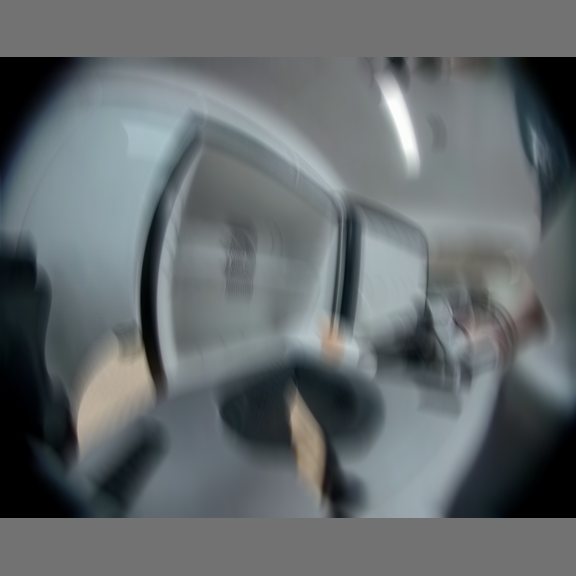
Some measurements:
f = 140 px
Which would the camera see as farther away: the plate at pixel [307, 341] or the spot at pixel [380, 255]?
the spot at pixel [380, 255]
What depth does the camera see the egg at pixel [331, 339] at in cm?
roughly 22.0 cm
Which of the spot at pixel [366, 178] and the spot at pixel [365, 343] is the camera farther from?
the spot at pixel [366, 178]
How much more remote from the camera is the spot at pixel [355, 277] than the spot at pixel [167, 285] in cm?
roughly 18.9 cm
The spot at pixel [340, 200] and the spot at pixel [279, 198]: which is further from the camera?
the spot at pixel [340, 200]
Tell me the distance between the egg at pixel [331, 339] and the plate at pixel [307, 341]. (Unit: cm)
roughly 5.3 cm
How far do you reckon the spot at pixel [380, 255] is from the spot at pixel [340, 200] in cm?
roughly 223.9 cm
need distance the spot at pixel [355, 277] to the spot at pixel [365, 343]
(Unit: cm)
roughly 20.7 cm
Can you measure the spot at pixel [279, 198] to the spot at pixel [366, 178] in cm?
roughly 365.7 cm
